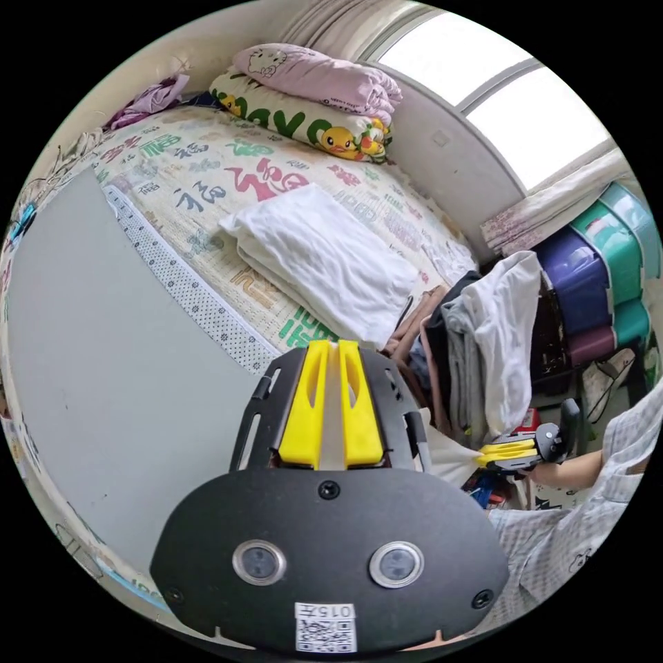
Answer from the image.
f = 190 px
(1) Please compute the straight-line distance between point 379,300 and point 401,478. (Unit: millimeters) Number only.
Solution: 271
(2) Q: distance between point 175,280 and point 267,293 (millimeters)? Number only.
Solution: 126
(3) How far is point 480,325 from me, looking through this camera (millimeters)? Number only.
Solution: 164
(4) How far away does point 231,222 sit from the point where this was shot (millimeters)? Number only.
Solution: 225
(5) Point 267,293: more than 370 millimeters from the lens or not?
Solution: No.
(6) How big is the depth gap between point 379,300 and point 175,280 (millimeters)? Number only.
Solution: 103
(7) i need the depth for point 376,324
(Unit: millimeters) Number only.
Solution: 275
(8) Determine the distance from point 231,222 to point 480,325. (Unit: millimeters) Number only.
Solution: 337
